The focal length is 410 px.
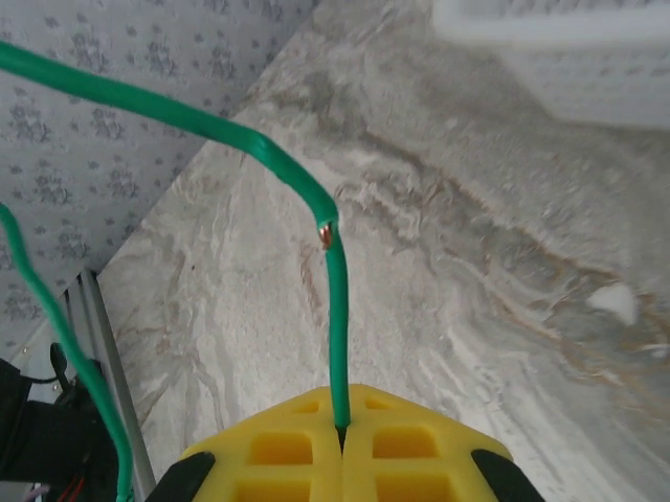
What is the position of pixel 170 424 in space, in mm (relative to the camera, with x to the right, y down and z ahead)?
(-139, 144, 338)

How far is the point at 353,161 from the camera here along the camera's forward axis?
366 mm

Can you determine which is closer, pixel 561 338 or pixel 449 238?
pixel 561 338

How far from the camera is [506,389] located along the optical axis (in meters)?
0.207

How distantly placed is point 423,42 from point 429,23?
0.089 feet

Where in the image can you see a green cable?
(335, 335)

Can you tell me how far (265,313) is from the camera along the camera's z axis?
336 millimetres

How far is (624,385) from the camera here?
180 mm

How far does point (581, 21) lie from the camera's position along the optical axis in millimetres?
154

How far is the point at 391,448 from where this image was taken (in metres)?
0.073

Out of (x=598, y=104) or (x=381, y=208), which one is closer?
(x=598, y=104)

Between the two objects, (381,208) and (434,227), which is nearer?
(434,227)

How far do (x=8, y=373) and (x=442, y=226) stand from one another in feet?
1.163

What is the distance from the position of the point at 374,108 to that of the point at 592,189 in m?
0.215

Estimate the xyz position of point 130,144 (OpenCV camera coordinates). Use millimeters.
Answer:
(-295, -153, 581)

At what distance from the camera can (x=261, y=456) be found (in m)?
0.071

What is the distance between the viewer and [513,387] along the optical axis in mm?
205

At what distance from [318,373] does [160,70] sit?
0.499m
